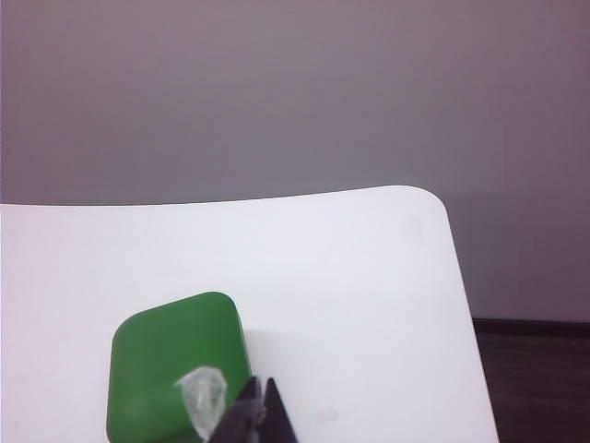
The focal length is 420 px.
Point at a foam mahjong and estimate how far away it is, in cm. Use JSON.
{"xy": [170, 365], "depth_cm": 25.2}
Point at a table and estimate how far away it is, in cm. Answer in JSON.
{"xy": [351, 294], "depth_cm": 36.7}
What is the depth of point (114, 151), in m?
0.894
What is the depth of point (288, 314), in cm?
35.7
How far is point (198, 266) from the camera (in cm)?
41.7
